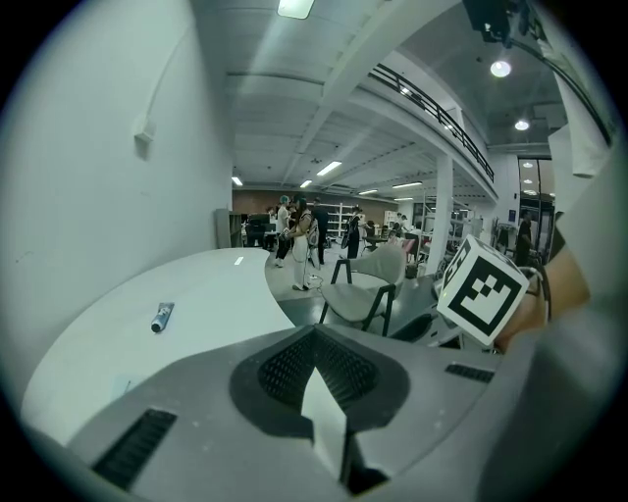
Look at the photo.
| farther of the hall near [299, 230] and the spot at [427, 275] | the spot at [427, 275] |
